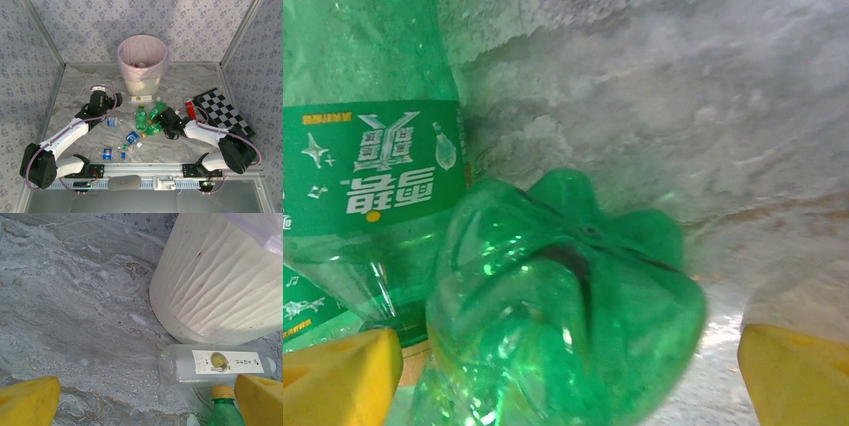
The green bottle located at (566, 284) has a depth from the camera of 2.6 in.
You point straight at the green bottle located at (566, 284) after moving 0.0 in to the left and 1.2 in up.
